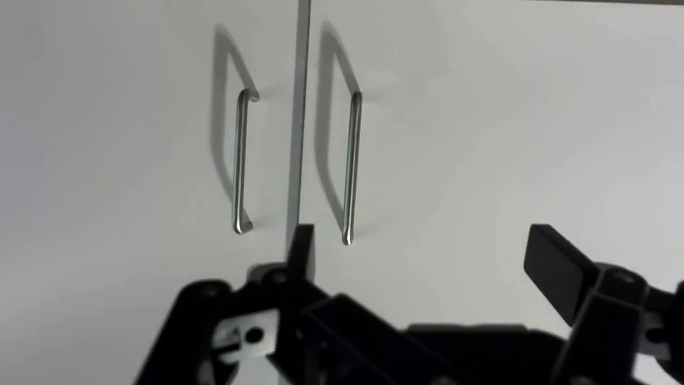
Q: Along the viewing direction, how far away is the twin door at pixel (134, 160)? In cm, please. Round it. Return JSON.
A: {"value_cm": 30}
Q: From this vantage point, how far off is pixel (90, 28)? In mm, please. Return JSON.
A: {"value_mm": 305}
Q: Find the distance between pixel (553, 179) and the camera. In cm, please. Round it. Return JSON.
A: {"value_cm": 27}
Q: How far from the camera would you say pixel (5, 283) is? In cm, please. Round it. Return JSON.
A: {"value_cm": 33}
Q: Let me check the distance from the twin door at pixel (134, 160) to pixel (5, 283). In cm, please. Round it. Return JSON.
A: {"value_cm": 16}
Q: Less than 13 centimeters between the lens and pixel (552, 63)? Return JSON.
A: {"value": false}
